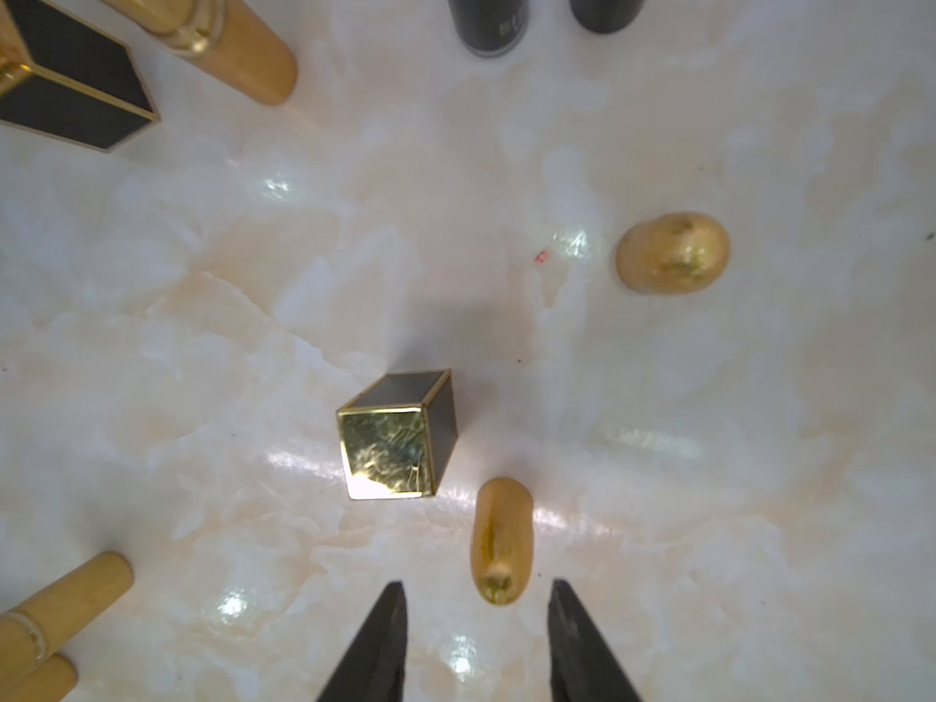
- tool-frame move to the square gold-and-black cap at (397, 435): Left 0.020 m, up 0.028 m and forward 0.023 m.
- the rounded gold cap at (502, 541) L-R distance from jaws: Right 0.006 m.
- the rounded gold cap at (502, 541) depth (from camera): 0.114 m.
